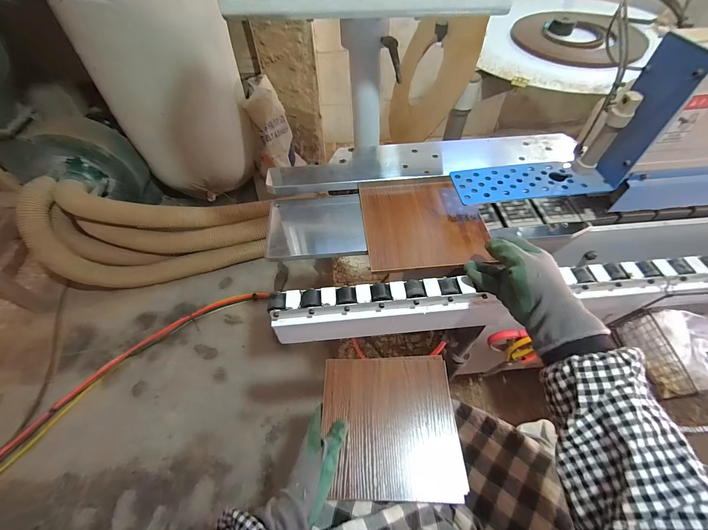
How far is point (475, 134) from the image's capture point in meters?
2.45

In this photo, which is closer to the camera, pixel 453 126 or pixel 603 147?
pixel 603 147

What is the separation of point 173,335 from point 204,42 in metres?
1.28

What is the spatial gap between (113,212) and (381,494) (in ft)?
5.39

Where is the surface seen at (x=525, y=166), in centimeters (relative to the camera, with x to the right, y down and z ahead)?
(28.0, -16.0, 50.6)

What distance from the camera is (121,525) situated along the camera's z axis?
1.01 m

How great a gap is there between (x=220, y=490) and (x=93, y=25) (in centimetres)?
176.5

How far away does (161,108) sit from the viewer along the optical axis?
4.715ft

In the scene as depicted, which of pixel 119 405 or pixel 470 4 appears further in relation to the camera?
pixel 119 405

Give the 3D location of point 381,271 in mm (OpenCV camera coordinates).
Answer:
(40, 9, 459)

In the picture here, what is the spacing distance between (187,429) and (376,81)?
1.32 meters

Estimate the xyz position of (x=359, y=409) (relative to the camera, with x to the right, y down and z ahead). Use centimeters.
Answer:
(0.8, 21.9, 47.2)

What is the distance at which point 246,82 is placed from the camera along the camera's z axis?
5.780ft

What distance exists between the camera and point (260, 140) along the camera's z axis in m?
1.81

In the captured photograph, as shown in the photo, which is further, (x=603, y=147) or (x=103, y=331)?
(x=103, y=331)

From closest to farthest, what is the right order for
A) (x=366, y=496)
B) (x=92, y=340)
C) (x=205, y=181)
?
(x=366, y=496)
(x=92, y=340)
(x=205, y=181)

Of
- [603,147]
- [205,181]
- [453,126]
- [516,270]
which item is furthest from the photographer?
[205,181]

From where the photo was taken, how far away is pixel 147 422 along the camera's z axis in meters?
1.16

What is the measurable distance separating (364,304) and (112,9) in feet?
5.05

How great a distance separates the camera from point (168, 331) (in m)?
1.39

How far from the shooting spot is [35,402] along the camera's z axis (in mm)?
1237

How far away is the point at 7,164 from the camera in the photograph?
4.578 feet

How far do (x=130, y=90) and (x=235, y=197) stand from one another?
2.174 feet
